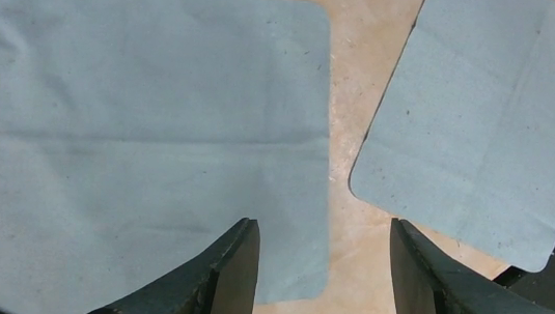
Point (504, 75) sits 8.9 inches from the camera.
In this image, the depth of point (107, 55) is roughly 7.1 inches.
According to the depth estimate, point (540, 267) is 9.4 inches from the camera.
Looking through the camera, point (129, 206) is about 7.3 inches away.
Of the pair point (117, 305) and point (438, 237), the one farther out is point (438, 237).
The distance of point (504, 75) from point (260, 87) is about 5.1 inches.
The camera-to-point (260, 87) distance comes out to 7.7 inches.
